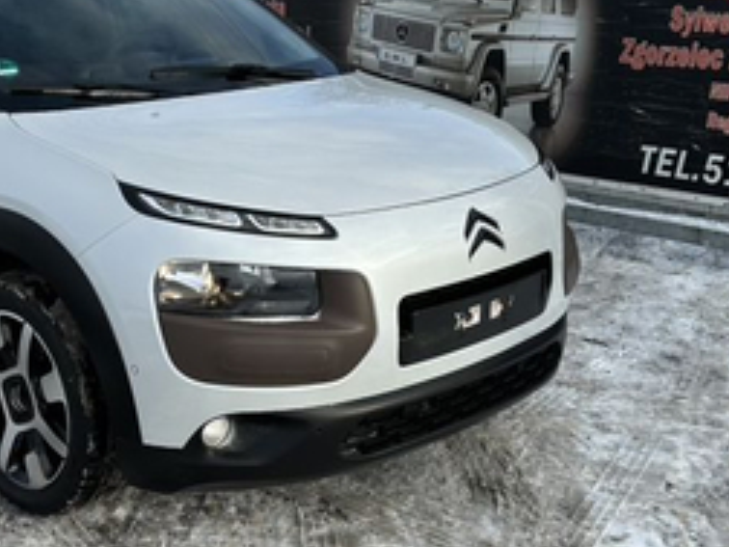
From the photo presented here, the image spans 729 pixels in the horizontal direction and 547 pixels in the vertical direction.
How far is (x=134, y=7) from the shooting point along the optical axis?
4.16 m

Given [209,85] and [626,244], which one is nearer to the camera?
[209,85]

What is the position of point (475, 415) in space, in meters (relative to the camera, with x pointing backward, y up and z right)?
(-3.45, -0.40, 0.31)

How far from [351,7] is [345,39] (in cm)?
22

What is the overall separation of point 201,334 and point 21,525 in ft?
3.24

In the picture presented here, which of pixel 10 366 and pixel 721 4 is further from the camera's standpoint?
pixel 721 4

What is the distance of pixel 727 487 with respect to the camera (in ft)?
13.3

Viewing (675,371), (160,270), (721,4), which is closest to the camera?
(160,270)

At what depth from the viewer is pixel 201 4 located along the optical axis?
4.42 meters

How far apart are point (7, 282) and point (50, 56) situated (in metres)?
0.84

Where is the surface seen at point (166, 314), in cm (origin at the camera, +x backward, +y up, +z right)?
(-297, -10, -50)

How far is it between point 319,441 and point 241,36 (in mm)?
1857

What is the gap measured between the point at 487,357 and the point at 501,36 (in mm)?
4191

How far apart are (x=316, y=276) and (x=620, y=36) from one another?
14.2 feet

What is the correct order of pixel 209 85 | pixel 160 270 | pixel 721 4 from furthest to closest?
1. pixel 721 4
2. pixel 209 85
3. pixel 160 270

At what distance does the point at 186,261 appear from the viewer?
2972 millimetres

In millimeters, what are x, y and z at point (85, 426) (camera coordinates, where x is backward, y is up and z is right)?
(-3195, -422, -766)

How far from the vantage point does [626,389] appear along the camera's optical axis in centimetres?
483

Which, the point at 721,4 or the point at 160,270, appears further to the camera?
the point at 721,4

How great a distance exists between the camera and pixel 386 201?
10.5ft

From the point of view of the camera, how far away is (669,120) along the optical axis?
681cm

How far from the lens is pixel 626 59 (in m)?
6.88

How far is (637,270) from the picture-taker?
250 inches
